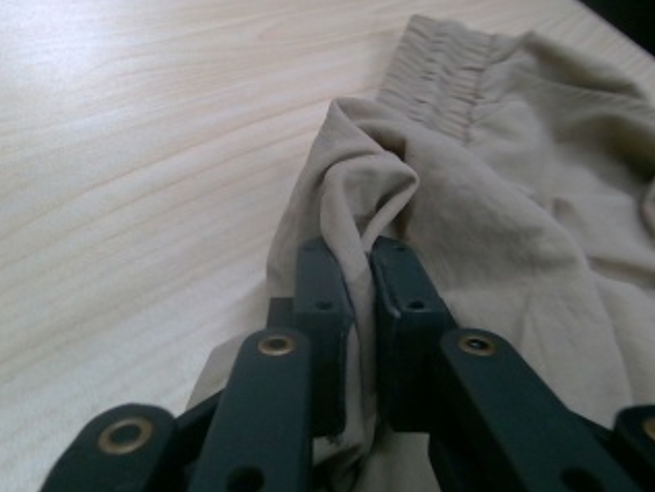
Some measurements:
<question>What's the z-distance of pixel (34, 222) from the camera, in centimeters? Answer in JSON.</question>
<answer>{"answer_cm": 13.5}</answer>
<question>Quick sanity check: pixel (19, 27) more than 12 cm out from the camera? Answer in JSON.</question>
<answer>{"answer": true}</answer>
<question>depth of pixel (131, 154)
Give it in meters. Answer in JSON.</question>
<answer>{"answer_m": 0.162}</answer>
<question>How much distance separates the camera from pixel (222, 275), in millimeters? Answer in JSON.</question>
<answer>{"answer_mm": 149}</answer>
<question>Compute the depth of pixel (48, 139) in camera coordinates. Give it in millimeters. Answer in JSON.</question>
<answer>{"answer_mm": 153}</answer>
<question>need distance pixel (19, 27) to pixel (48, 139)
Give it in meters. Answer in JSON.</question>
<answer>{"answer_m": 0.064}</answer>
